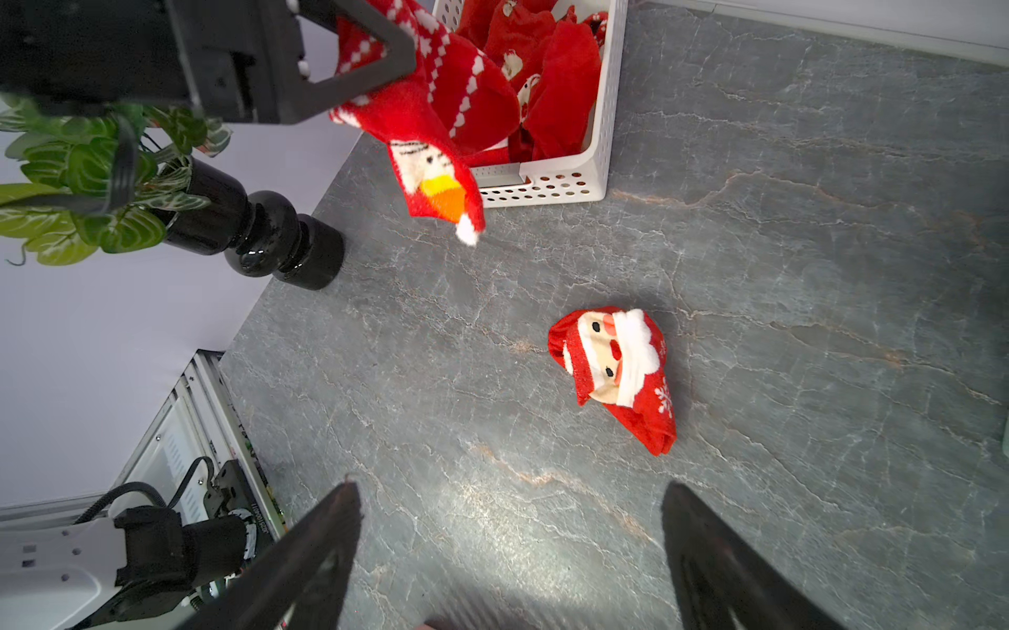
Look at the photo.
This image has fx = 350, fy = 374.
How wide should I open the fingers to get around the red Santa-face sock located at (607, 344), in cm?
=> To grasp the red Santa-face sock located at (607, 344), the gripper must open about 7.5cm.
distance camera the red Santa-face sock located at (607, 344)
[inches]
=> The red Santa-face sock located at (607, 344) sits 11.1in from the camera.
